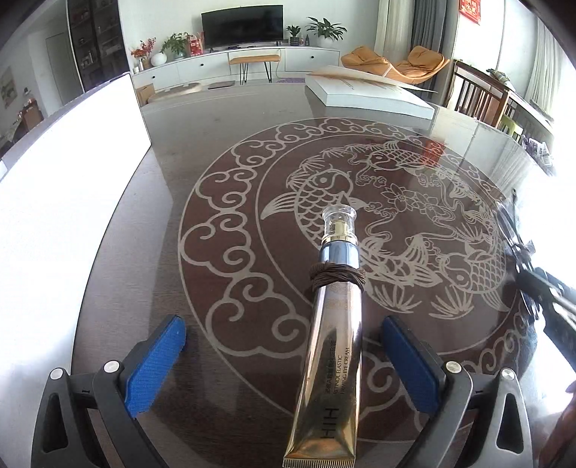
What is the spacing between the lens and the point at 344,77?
343 millimetres

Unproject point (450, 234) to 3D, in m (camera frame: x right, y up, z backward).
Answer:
(0.131, 0.002, -0.155)

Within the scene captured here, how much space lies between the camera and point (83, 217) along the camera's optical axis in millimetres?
121

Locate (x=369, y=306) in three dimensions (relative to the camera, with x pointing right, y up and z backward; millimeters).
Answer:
(46, -40, -120)

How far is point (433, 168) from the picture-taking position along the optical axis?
21.5 centimetres

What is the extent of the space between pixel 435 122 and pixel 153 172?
17.32 inches

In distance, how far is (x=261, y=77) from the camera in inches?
84.23

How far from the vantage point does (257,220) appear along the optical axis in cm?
15.7

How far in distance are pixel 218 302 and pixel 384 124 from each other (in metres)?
0.30

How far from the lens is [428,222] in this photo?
0.531 feet

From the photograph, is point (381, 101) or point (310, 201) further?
point (381, 101)

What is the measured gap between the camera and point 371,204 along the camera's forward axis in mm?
171

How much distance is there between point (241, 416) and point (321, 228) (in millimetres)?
122

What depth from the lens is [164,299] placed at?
4.69 inches

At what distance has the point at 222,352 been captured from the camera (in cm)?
10.2

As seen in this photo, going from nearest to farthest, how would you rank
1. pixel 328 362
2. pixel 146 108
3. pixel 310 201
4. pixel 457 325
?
pixel 328 362, pixel 457 325, pixel 310 201, pixel 146 108

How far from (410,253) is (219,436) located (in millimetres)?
157

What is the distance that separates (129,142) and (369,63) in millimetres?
1926

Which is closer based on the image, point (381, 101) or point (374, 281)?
point (374, 281)

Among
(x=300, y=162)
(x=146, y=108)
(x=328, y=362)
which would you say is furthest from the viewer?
(x=146, y=108)

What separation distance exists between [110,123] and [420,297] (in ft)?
0.92

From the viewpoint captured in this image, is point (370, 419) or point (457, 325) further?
point (457, 325)

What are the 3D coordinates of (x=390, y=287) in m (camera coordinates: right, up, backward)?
(0.061, -0.031, -0.127)
